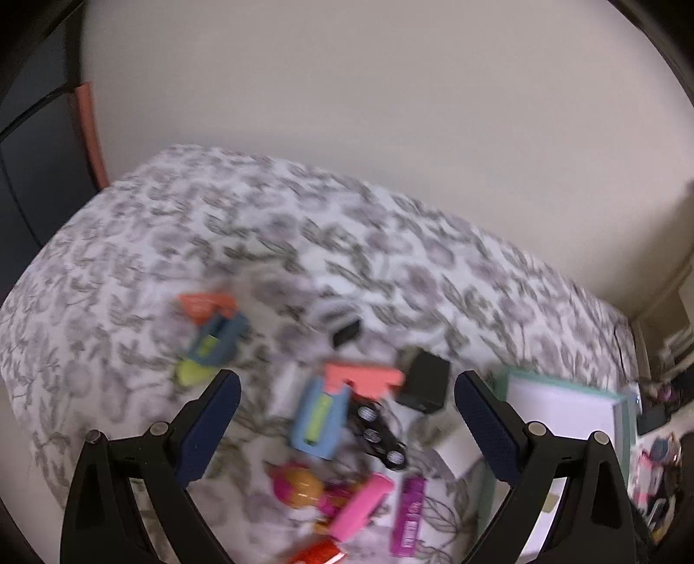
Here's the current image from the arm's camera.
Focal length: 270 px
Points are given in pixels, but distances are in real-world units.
[request] The point at x=541, y=305 from the point at x=545, y=258, distance?
[reply] 14.3 centimeters
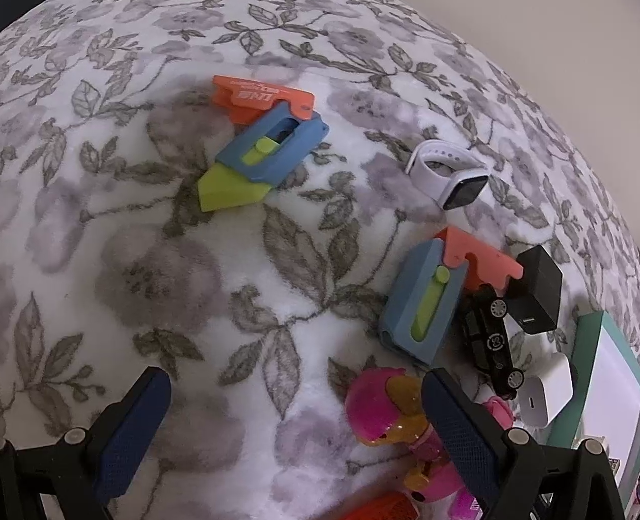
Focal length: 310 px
[request] The point at x=500, y=381 from the point at x=224, y=41, distance?
[reply] 32.9 centimeters
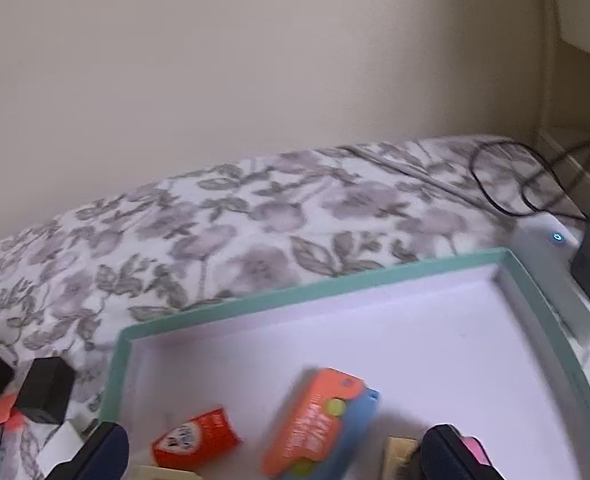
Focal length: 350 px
[request] The point at x=282, y=161 from the point at x=149, y=295, distance?
[reply] 22.9 centimeters
